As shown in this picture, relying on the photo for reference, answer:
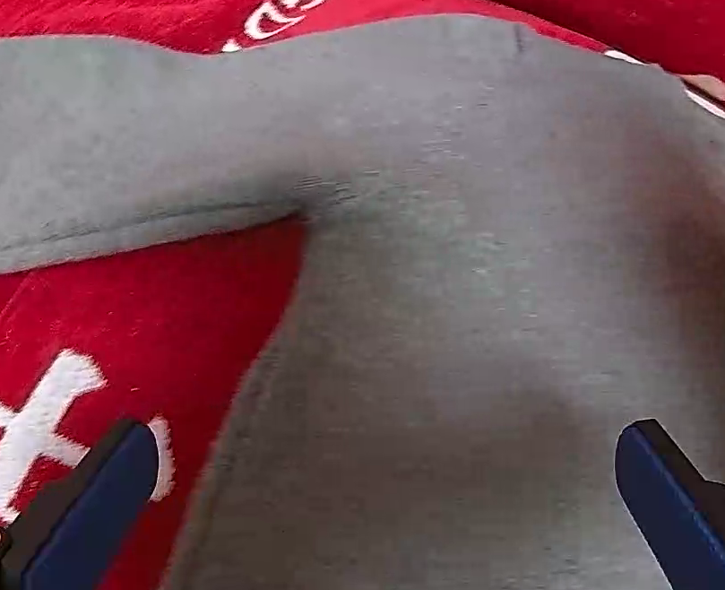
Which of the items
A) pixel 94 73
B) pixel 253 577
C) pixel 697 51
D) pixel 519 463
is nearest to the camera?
pixel 253 577

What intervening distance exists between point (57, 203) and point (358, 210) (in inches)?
3.98

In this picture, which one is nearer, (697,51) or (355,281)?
(355,281)

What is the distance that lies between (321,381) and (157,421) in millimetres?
48

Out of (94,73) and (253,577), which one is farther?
(94,73)

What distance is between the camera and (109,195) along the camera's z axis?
0.16 metres

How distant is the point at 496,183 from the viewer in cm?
18.5

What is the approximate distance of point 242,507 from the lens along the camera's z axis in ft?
0.41

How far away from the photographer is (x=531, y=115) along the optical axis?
0.726ft

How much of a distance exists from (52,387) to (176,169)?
81mm

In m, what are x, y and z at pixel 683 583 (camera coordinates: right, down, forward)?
(0.054, 0.050, 0.074)

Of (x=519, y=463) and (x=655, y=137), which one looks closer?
(x=519, y=463)

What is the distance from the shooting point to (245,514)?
0.413 feet

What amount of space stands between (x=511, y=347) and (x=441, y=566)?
0.217ft

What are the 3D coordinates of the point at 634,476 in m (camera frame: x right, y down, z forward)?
(0.054, 0.038, 0.099)

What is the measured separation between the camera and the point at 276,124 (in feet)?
0.66

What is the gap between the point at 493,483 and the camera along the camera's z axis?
13.9 cm

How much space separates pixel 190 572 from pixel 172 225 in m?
0.10

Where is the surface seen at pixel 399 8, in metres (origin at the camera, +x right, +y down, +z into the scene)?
(0.020, -0.164, 0.288)

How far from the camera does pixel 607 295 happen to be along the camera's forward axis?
173 mm

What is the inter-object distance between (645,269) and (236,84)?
185 mm

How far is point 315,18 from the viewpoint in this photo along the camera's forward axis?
0.935 ft

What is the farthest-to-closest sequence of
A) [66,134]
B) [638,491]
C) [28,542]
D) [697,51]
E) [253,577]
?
[697,51] > [66,134] > [253,577] > [638,491] > [28,542]
